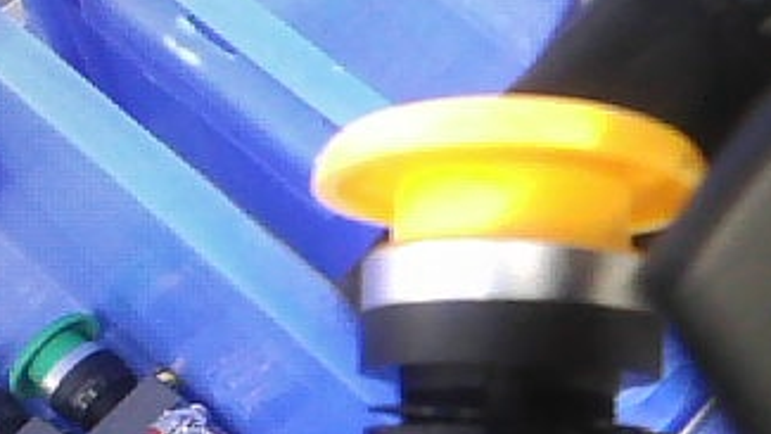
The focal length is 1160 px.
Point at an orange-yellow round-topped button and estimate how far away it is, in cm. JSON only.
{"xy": [553, 169], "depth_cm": 10.4}
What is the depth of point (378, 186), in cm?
11.0
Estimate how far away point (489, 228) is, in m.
0.104
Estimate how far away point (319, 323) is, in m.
0.282
